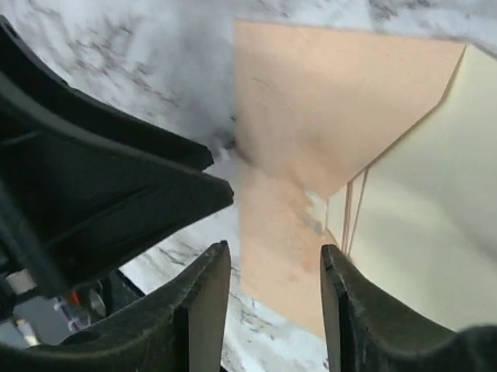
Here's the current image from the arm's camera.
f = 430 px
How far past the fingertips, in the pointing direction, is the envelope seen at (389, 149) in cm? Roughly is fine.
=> 5
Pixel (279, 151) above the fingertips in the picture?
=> yes
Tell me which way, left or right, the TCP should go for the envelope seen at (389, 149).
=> right
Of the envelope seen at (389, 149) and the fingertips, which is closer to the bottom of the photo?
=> the fingertips
